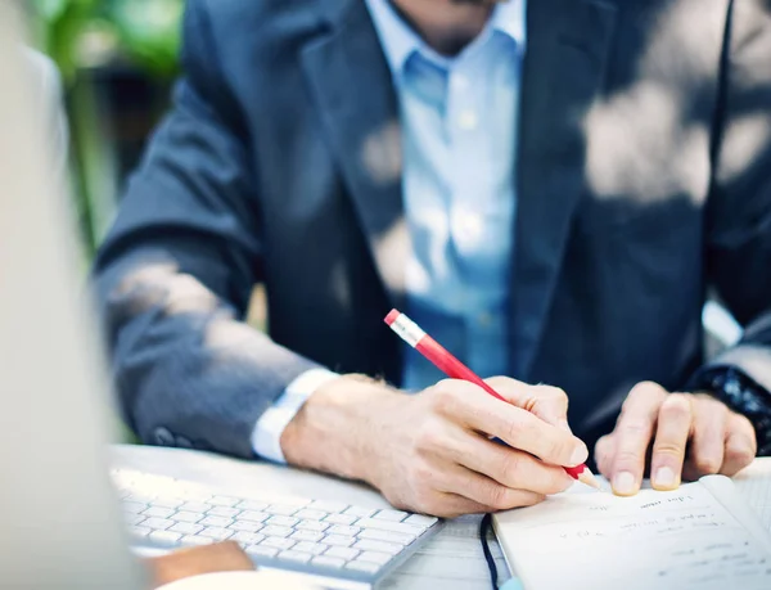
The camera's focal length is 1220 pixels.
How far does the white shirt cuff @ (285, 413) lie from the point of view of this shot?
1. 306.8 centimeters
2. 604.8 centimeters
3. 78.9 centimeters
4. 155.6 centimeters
3

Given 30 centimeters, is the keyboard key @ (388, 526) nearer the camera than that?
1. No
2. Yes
1

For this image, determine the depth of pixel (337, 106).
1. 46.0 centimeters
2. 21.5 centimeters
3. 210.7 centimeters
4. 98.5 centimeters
4

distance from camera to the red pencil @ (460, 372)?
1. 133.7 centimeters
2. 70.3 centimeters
2

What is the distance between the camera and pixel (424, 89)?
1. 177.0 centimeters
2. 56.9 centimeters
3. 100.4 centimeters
3

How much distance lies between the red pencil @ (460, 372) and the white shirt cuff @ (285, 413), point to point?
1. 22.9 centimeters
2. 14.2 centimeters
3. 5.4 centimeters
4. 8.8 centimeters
2

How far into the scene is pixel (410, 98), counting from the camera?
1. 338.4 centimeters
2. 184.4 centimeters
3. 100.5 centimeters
3

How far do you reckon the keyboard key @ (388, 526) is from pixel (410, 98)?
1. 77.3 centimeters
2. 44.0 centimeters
2

